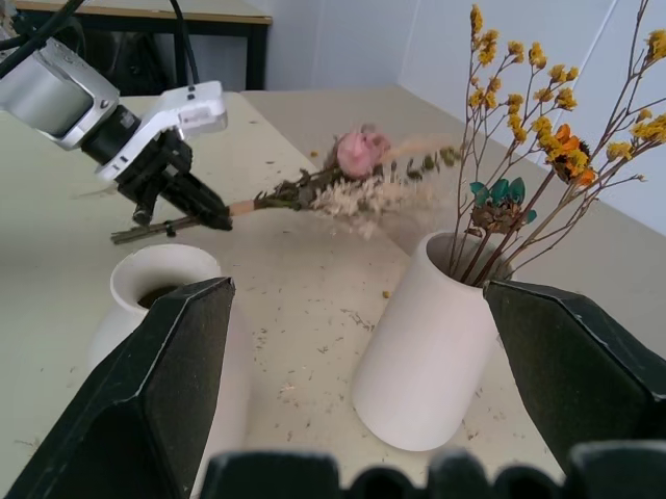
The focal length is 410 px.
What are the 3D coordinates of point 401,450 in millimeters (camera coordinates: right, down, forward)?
(51, 141, 285)

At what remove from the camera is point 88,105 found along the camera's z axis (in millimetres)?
284

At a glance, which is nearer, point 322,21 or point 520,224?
point 520,224

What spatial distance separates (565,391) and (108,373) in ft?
0.254

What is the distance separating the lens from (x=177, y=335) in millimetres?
69

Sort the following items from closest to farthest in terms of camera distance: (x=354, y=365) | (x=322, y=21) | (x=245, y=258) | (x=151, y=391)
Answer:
1. (x=151, y=391)
2. (x=354, y=365)
3. (x=245, y=258)
4. (x=322, y=21)

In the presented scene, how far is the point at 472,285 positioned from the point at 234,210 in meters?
0.252

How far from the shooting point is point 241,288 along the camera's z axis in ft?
1.257

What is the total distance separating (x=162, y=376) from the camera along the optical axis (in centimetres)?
6.3

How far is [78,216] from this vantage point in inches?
16.57

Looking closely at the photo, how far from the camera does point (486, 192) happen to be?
22.3cm

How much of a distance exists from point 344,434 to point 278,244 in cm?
21.5

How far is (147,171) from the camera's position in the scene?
0.318m

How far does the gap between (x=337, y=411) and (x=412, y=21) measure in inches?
32.29

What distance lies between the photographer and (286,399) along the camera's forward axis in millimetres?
303

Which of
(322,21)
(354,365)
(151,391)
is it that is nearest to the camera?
(151,391)

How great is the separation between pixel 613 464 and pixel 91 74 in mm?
348

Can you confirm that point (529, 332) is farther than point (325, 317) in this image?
No

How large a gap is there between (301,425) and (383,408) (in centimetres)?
6.4

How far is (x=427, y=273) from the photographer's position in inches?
8.79

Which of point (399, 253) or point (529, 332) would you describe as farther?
point (399, 253)

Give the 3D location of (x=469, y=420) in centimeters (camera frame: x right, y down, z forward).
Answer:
(10.9, 13.2, 31.3)

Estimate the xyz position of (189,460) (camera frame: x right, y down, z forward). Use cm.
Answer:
(-2.4, 3.7, 7.1)
